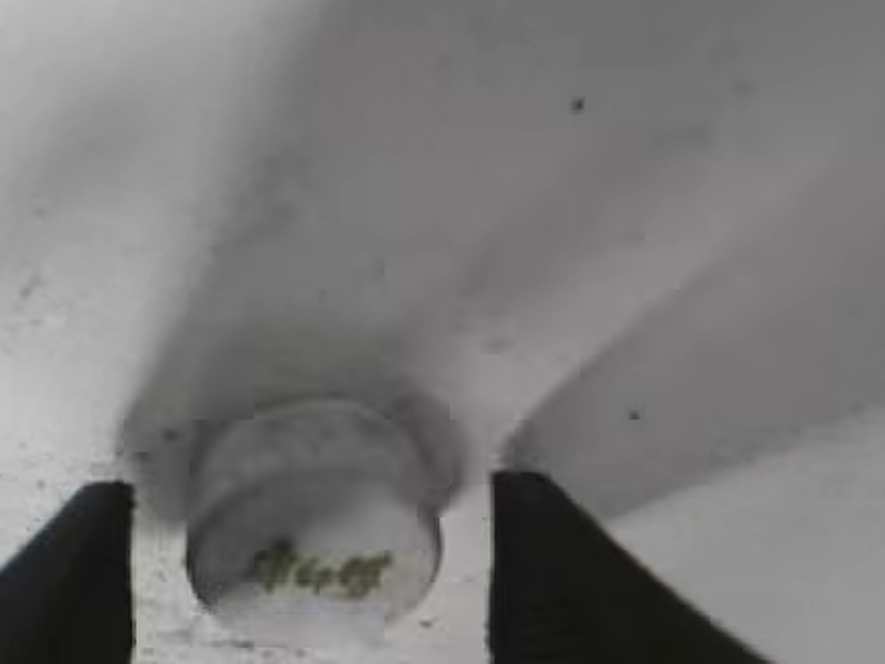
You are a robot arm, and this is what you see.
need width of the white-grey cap Approx. 0.028 m
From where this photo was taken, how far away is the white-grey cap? Approx. 0.103 m
